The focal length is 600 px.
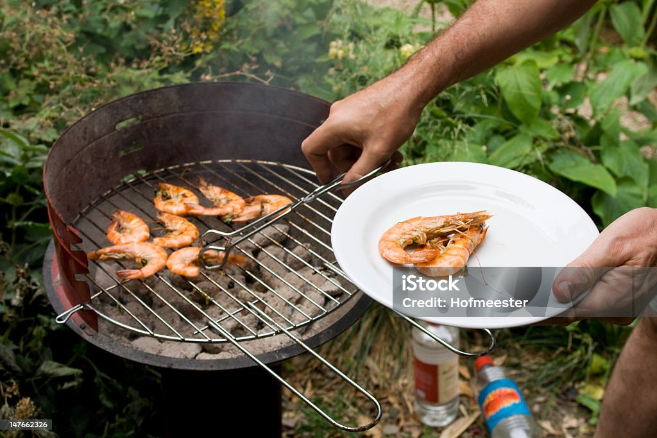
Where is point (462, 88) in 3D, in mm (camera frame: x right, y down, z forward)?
(856, -829, 3801)

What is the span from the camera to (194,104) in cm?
295

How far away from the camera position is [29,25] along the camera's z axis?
3279 mm

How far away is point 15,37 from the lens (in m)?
3.25

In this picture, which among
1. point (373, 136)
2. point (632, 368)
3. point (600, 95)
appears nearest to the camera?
point (373, 136)

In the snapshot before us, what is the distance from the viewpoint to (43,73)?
3445 mm

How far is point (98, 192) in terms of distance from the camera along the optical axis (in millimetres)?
2828

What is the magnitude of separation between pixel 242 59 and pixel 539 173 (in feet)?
6.45

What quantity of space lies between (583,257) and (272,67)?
262 centimetres

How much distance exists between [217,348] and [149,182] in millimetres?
1070

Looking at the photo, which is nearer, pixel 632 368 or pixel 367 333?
pixel 632 368

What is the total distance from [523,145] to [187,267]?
213cm

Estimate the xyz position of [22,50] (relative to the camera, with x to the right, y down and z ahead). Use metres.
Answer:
(-1.75, -0.97, 3.42)

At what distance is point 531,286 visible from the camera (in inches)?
65.1

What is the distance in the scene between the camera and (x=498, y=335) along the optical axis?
3773 mm

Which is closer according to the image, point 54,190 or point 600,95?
point 54,190

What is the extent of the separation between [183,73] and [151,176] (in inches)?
33.1

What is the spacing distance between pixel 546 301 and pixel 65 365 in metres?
2.23

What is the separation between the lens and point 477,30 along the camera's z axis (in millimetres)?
2275

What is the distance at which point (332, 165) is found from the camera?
2613 millimetres

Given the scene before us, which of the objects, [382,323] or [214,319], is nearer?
[214,319]

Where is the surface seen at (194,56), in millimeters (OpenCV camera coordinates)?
(-854, -1032, 3793)

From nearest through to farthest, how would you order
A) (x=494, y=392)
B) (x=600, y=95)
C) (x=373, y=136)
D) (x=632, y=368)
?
(x=373, y=136) < (x=632, y=368) < (x=494, y=392) < (x=600, y=95)
